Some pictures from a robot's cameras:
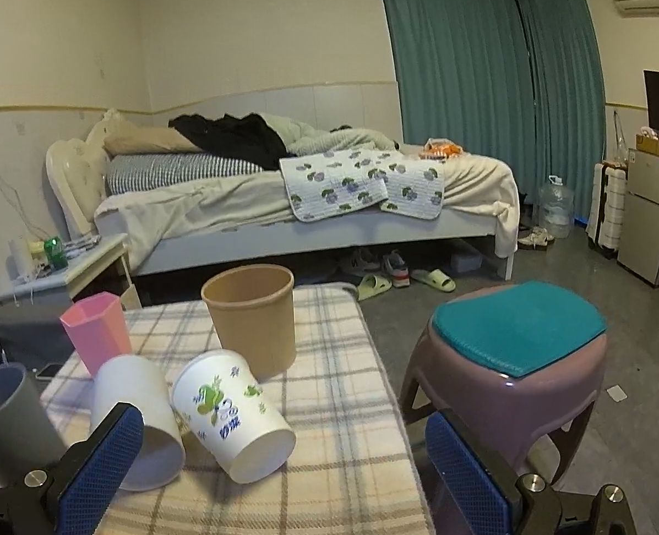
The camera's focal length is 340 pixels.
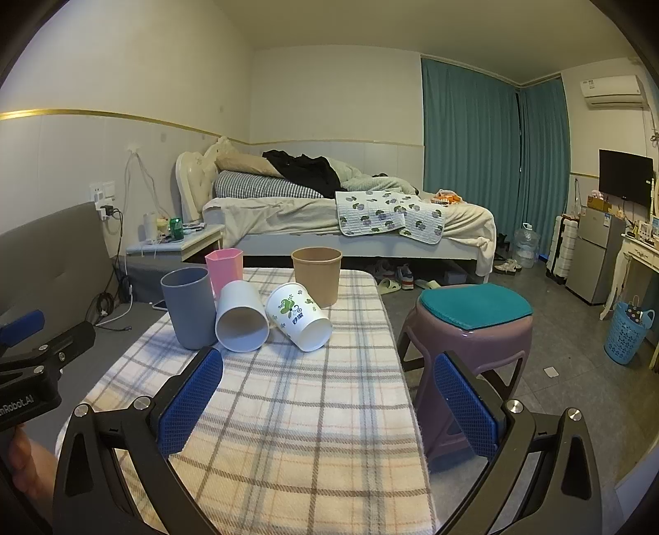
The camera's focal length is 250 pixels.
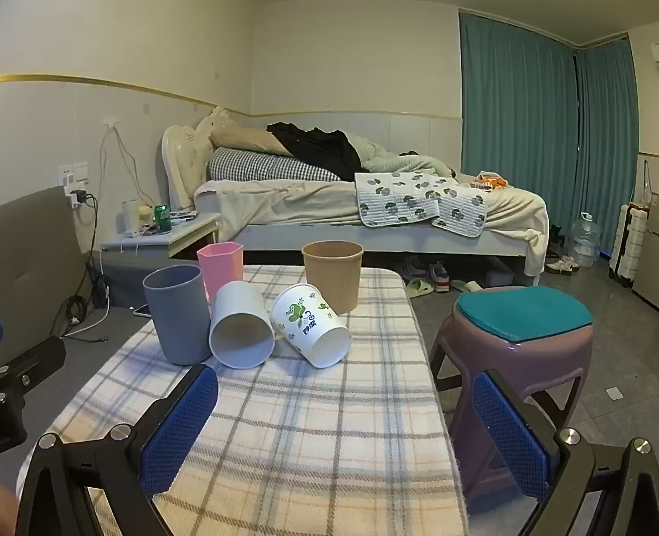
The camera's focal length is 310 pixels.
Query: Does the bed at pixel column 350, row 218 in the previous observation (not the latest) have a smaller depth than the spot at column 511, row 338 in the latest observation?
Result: nope
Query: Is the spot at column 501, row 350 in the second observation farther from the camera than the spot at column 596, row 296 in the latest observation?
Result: nope
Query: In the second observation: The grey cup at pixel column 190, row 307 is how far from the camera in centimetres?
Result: 28.4 centimeters
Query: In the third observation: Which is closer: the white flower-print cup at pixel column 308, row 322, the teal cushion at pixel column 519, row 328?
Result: the white flower-print cup
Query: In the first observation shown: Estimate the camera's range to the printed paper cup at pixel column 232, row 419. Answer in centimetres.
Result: 18.9 centimeters
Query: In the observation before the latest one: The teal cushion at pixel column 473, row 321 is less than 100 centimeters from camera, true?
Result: yep
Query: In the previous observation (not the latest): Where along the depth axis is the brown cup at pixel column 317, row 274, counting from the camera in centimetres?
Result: 40.9 centimeters
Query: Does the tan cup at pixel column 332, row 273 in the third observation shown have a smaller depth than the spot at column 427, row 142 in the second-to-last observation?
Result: yep
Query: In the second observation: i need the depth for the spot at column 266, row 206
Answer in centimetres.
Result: 147.4 centimeters
